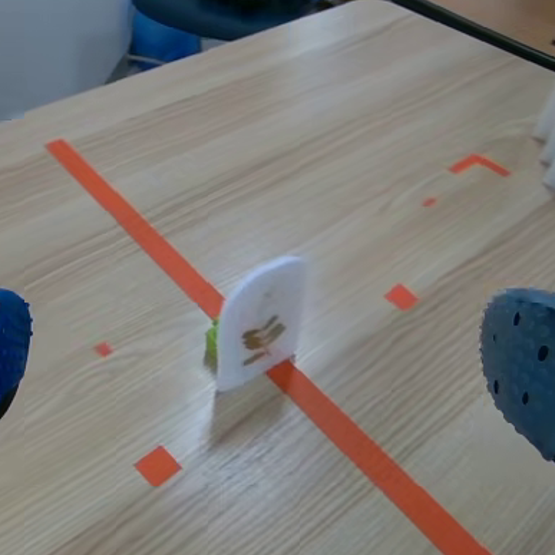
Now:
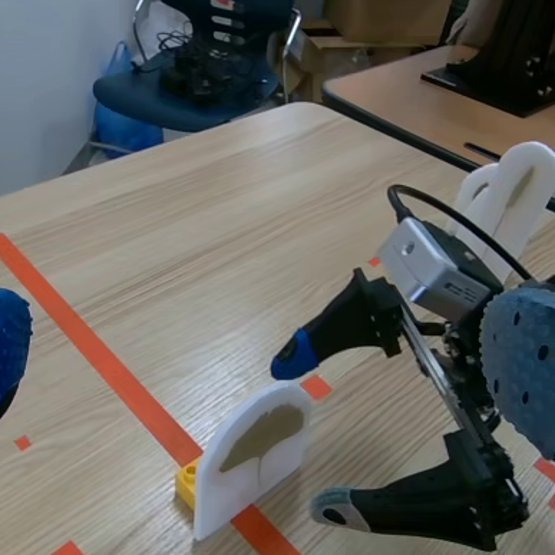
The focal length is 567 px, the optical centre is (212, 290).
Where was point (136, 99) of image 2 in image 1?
[176, 7]
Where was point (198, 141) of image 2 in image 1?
[254, 43]
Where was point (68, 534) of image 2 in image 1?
[157, 438]
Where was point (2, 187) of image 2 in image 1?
[39, 104]
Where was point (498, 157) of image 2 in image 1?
out of view
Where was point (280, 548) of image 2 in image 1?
[372, 455]
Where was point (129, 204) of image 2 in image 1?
[192, 109]
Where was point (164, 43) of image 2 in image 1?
out of view
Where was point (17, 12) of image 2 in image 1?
out of view
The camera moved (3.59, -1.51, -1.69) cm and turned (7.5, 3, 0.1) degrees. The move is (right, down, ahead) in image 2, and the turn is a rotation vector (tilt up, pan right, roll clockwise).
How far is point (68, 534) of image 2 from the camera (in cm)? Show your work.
Same point in image 1: (157, 438)
Lens distortion: small
With the camera's turn undone = (157, 438) rotated by (-7.5, -3, -0.1) degrees = (124, 522)
Parallax in x = 124 − 68 = 56 px
Pixels from centre = 124 − 212 = -88 px
Depth = (focal length × move right − pixels from centre × move ahead) / parallax = (567 × 3.59 − (-88) × (-1.69)) / 56 = (2035.53 − 148.72) / 56 = 1886.81 / 56 = 33.7 cm
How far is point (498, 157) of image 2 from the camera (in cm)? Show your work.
Same point in image 1: out of view, so can't triangulate
Estimated depth ≈ 73.3 cm
